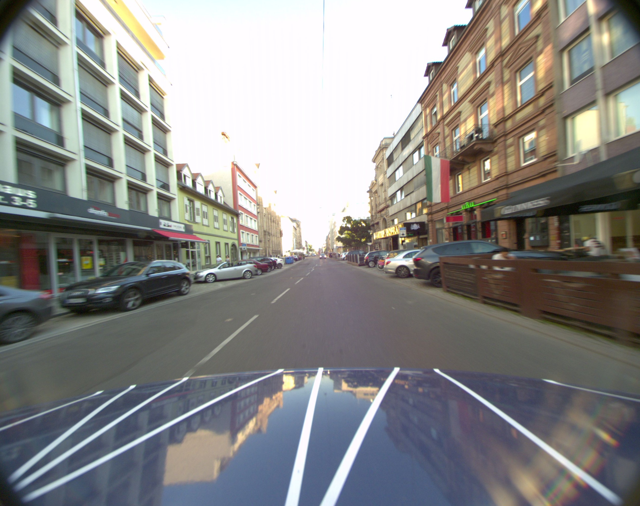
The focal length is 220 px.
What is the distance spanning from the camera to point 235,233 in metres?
32.3

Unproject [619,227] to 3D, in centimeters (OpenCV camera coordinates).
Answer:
(1337, -127, 1006)

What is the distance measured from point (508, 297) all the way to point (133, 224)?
56.7 ft

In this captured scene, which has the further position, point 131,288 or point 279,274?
point 279,274

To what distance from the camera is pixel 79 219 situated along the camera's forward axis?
1013cm

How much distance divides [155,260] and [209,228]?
9.12 metres

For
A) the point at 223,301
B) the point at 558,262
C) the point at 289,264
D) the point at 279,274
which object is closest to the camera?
the point at 558,262

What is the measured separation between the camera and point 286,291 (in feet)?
34.0

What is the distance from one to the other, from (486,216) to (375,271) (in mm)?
12751

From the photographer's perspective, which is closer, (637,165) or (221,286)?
(637,165)

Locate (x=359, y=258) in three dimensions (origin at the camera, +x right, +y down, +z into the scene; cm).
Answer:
(393, 32, 2310)

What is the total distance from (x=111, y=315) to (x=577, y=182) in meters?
12.8

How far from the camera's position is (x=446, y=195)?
16.6m

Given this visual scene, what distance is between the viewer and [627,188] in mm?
2819

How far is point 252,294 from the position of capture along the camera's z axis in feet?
33.1

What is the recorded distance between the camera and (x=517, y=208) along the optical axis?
14.9 ft

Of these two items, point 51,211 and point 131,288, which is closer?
point 131,288

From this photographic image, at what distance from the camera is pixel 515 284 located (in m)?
4.64

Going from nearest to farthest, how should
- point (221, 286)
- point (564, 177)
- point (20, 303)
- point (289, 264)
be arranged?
point (20, 303)
point (564, 177)
point (221, 286)
point (289, 264)

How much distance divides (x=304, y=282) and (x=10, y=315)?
33.0 feet

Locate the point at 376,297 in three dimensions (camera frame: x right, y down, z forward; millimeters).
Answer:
(2000, 1522, 8186)

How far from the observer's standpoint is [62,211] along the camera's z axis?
31.1 ft

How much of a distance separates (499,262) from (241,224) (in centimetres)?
3376
